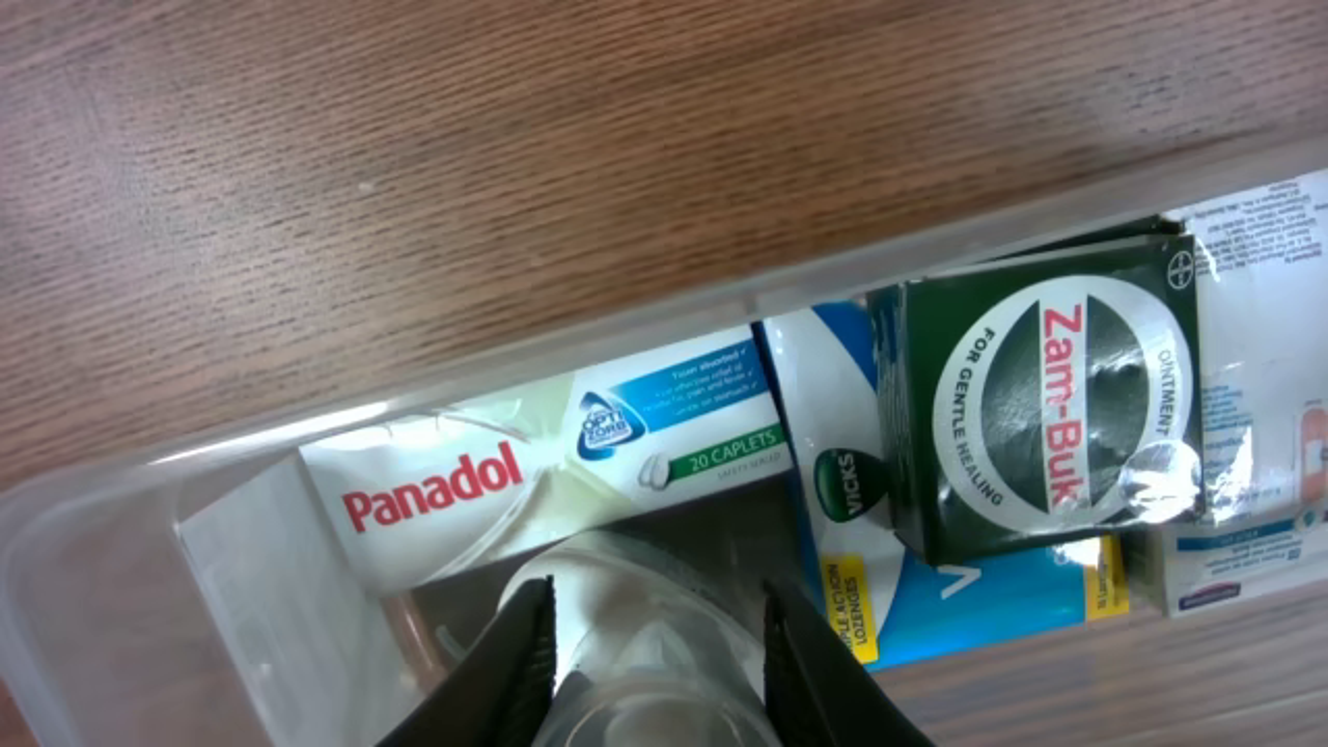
> Does moving the green ointment box at x=1040, y=343 to the image centre require decreasing its x-coordinate?
A) no B) yes
B
> If the green ointment box at x=1040, y=343 were slid sideways to the farther side edge of the photo, which edge would it reach, left or right?
A) left B) right
A
